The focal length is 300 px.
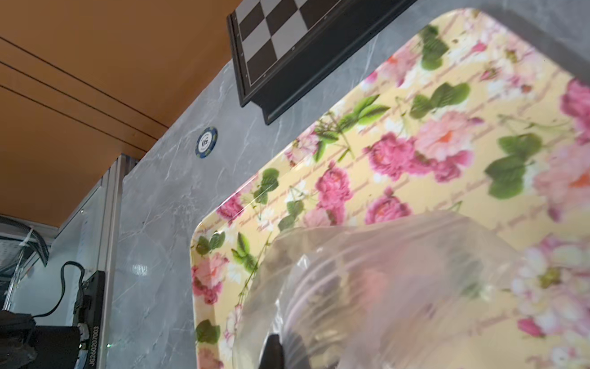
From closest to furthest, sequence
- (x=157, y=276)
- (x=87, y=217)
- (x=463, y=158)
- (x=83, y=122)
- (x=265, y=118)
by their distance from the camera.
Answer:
(x=463, y=158), (x=265, y=118), (x=157, y=276), (x=83, y=122), (x=87, y=217)

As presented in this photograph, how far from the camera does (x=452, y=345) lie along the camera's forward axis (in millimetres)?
156

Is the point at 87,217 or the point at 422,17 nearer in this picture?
the point at 422,17

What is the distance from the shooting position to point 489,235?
0.523 ft

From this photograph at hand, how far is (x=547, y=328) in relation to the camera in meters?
0.14

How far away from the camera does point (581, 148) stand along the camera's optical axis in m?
0.15

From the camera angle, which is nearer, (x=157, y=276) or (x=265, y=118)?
(x=265, y=118)

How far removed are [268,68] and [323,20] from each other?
62 mm

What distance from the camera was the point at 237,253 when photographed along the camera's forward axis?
0.903 feet

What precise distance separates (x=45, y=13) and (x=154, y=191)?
252 millimetres

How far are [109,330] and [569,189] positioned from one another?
18.47 inches

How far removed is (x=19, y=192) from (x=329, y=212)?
0.66m

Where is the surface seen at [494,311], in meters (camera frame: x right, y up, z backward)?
(0.095, -0.057, -0.150)

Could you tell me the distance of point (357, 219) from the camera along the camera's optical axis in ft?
0.69

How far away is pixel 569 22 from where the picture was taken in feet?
0.56

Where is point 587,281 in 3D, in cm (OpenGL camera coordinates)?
(12.5, -3.9, -13.4)

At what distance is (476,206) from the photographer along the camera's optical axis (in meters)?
0.17

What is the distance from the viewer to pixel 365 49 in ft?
0.86

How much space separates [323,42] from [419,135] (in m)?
0.11

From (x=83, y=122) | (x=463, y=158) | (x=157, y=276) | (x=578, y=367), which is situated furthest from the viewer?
(x=83, y=122)

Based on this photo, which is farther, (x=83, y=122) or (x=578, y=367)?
(x=83, y=122)

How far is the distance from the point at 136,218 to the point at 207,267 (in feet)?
0.68

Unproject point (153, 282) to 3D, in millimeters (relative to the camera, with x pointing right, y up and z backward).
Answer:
(-169, -107, -354)
